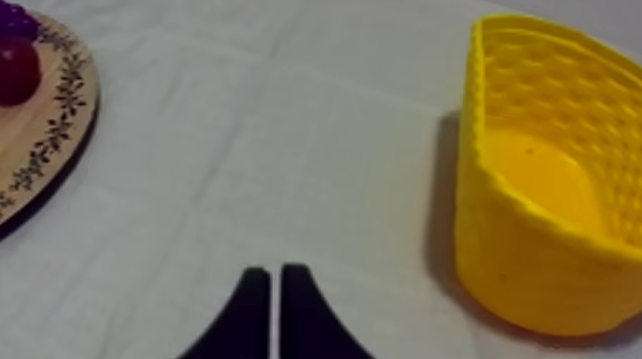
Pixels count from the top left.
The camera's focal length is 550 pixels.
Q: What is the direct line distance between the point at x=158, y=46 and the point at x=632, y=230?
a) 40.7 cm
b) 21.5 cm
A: a) 40.7 cm
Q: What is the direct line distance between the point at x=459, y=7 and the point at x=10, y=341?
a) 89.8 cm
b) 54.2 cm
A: b) 54.2 cm
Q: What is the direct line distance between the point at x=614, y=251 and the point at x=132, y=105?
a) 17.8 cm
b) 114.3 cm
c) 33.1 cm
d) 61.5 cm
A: c) 33.1 cm
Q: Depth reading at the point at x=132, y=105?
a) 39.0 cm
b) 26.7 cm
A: a) 39.0 cm
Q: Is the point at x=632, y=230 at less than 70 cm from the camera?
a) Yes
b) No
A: a) Yes
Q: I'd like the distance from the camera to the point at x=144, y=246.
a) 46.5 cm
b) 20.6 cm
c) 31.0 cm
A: c) 31.0 cm
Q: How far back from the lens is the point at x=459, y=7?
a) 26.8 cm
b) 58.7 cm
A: b) 58.7 cm
